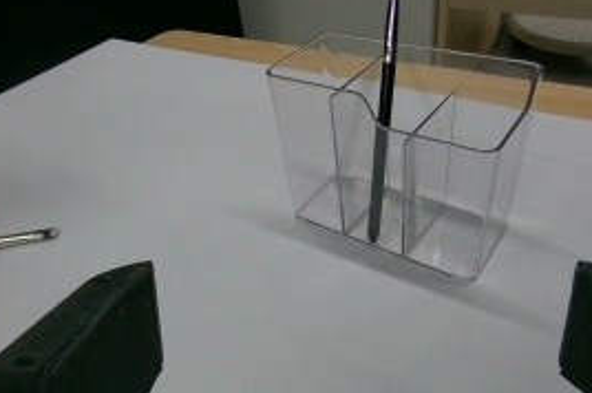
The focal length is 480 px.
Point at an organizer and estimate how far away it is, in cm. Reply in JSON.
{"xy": [462, 96], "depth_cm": 25.9}
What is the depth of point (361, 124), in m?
0.237
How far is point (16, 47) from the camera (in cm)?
122.9
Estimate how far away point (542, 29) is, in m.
1.666
